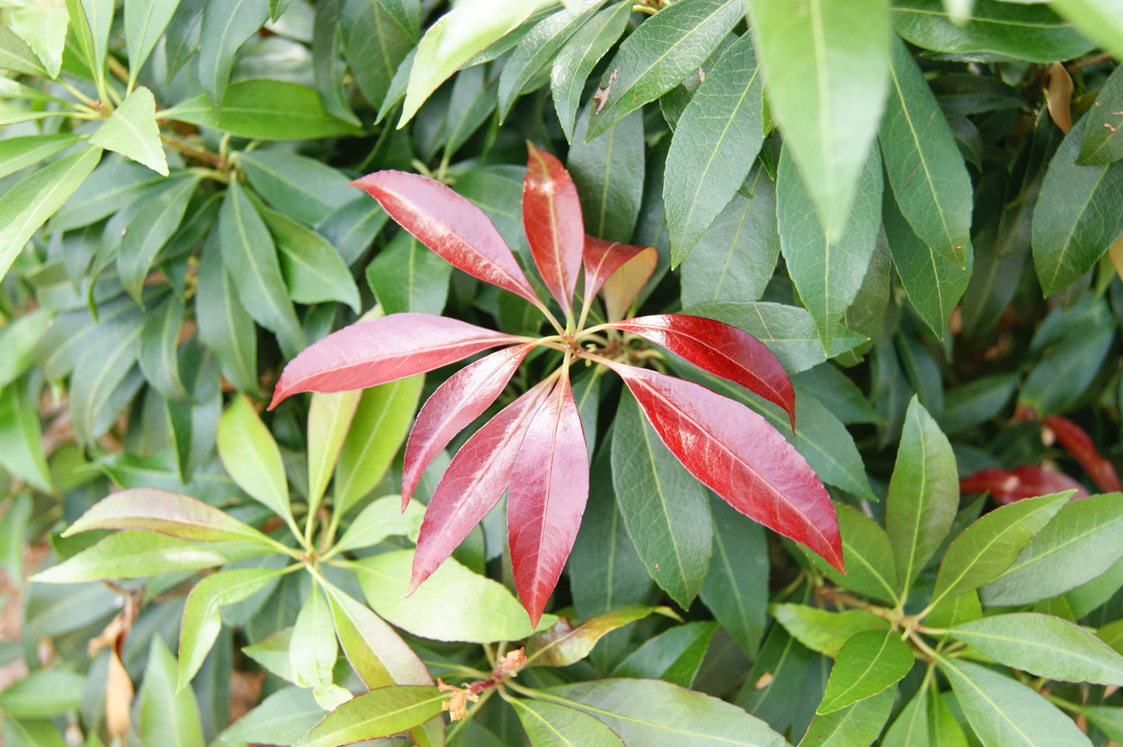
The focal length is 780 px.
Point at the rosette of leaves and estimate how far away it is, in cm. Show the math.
Position in the image: (549, 405)
Edges: (343, 328), (832, 512)
Apparent size = sqrt((832 - 343)^2 + (512 - 328)^2) = 522 px
Physical size: about 14.2 cm
Depth = focal length * physical size / apparent size = 780 * 14.2 / 522 = 21.2 cm
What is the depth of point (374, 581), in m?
0.259
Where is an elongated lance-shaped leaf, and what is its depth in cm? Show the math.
Position in the image: (384, 353)
Edges: (280, 376), (525, 338)
Apparent size = sqrt((525 - 280)^2 + (376 - 338)^2) = 248 px
Physical size: about 6.7 cm
Depth = focal length * physical size / apparent size = 780 * 6.7 / 248 = 21.1 cm
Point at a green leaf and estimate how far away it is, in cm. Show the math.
Position in the image: (144, 557)
Edges: (32, 578), (265, 547)
Apparent size = sqrt((265 - 32)^2 + (578 - 547)^2) = 235 px
Physical size: about 8.0 cm
Depth = focal length * physical size / apparent size = 780 * 8.0 / 235 = 26.6 cm
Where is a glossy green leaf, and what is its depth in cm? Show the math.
Position in the image: (659, 506)
Edges: (621, 398), (693, 598)
Apparent size = sqrt((693 - 621)^2 + (598 - 398)^2) = 213 px
Physical size: about 6.6 cm
Depth = focal length * physical size / apparent size = 780 * 6.6 / 213 = 24.2 cm
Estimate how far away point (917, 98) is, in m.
0.204
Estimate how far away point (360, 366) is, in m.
0.210
